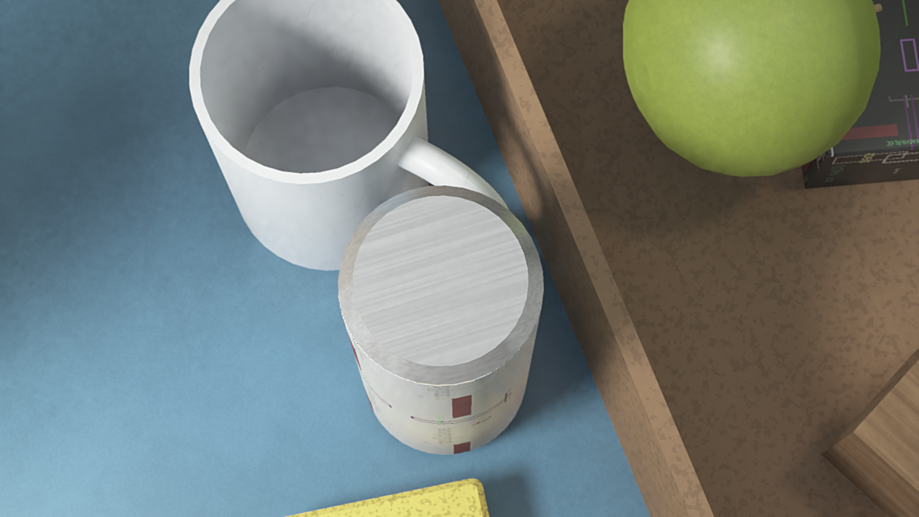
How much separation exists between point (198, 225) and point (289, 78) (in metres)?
0.059

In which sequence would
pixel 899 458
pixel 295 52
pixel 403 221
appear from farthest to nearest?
pixel 295 52 → pixel 899 458 → pixel 403 221

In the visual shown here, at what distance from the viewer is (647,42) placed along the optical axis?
514 mm

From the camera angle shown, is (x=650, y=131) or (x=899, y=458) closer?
(x=899, y=458)

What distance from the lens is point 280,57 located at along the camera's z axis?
560mm

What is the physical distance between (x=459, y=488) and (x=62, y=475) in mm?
132

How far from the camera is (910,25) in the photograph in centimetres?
56.4

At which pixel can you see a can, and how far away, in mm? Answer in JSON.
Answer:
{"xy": [442, 315], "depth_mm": 444}

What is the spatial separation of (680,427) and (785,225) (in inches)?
3.06

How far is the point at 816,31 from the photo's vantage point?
49.5 centimetres

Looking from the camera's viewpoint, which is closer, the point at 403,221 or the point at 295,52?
the point at 403,221

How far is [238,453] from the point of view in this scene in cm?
57.0

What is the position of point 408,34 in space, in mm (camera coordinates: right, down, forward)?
(-14, -64, 500)

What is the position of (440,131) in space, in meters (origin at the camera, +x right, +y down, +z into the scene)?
(-0.007, -0.043, 0.597)

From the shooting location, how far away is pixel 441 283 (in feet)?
1.463

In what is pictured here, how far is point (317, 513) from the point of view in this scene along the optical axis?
0.542 metres

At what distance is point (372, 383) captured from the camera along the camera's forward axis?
0.490 meters

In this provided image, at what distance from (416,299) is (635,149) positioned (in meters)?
0.170
